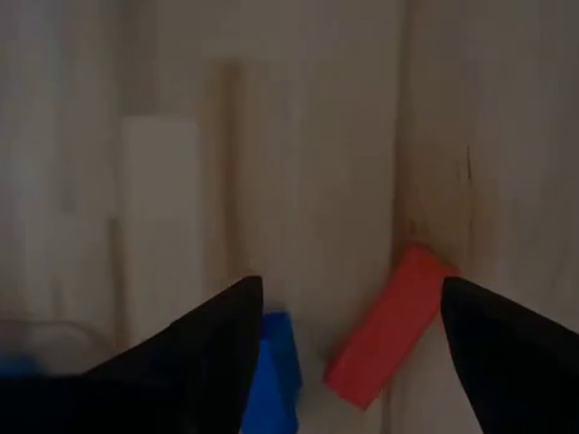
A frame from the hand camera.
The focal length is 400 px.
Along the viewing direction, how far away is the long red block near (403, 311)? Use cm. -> 17.1 centimeters, roughly.
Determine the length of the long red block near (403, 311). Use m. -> Approximately 0.076 meters.
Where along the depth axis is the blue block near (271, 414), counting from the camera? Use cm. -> 17.4 centimeters.
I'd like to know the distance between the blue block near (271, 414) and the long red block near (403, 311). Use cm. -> About 7.3 centimeters apart.
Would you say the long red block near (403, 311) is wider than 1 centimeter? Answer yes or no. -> Yes
